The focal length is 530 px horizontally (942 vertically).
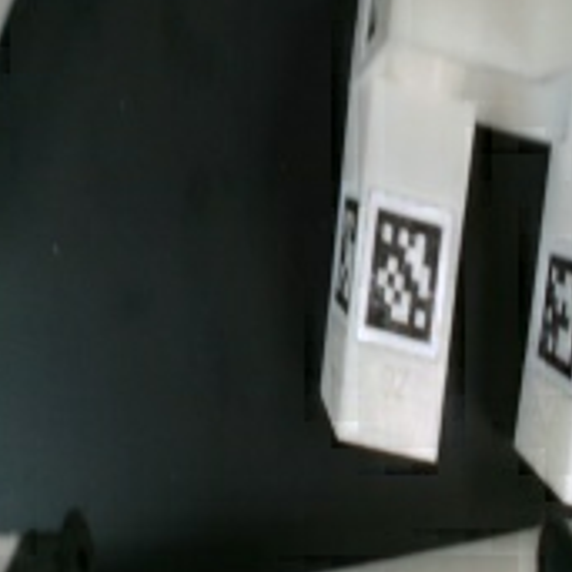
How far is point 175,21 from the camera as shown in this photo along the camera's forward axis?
0.18 m

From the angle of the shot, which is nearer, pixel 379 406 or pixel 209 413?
pixel 379 406

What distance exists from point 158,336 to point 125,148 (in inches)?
1.50

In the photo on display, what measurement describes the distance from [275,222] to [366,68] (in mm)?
45

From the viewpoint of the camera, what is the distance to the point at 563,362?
16.3 cm

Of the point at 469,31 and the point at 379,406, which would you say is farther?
the point at 379,406

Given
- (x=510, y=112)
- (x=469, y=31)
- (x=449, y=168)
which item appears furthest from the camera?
(x=510, y=112)

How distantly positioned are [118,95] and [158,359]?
53 mm

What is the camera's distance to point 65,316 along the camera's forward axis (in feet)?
0.61

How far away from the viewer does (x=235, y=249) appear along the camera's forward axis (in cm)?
18.3

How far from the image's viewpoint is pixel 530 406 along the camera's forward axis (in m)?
0.18

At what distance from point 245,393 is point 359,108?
0.223 ft

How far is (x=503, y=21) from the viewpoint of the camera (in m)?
0.11

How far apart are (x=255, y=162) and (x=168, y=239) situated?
3.4 centimetres

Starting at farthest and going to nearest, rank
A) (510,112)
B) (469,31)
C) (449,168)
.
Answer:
(510,112)
(449,168)
(469,31)

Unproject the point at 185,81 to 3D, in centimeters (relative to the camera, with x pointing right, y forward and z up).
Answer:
(-3.4, 18.0, 3.9)

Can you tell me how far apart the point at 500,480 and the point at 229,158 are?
0.11 metres

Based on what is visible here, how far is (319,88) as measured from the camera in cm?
17.9

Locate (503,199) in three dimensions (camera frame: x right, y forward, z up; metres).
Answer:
(0.074, 0.180, 0.017)

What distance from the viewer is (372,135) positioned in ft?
0.49

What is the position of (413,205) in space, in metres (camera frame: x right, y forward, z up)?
(0.036, 0.151, 0.013)

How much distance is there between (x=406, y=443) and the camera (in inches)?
6.09
